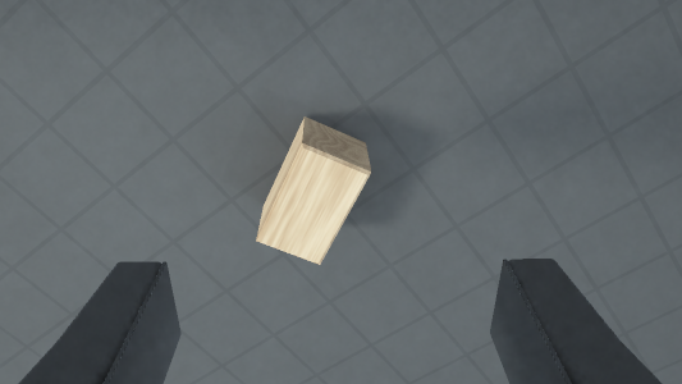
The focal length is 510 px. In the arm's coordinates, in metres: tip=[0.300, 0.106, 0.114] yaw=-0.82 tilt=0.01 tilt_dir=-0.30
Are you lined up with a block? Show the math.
Block: at (314, 191)
Where the gripper would land: (330, 174)
Offset right in the picture ≈ -0.005 m
Offset up in the picture ≈ -0.006 m
Picture right, in the arm's axes = (cos(yaw), sin(yaw)) = (cos(-0.82), sin(-0.82)) = (0.682, -0.731)
Picture up, in the arm's axes = (-sin(yaw), cos(yaw)) = (0.731, 0.682)
Move = offset right × picture right + offset up × picture up = -0.005 × (0.682, -0.731) + (-0.006) × (0.731, 0.682) = (-0.008, 0.000) m
Target = tip + move = (0.300, 0.106) + (-0.008, 0.000) = (0.292, 0.106) m
Distance to move = √((-0.008)² + 0.000²) = 0.008 m
Lined up (within 0.02 m)? 0.008 < 0.02, so yes
